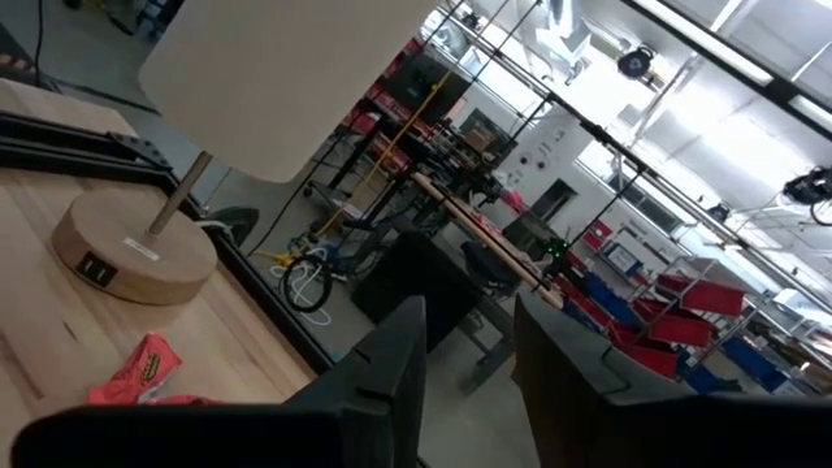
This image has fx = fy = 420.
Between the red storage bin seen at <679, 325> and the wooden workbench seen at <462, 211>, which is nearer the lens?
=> the wooden workbench
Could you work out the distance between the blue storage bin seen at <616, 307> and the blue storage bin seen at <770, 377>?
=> about 57.7 inches
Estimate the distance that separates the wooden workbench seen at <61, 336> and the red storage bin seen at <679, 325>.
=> about 150.3 inches
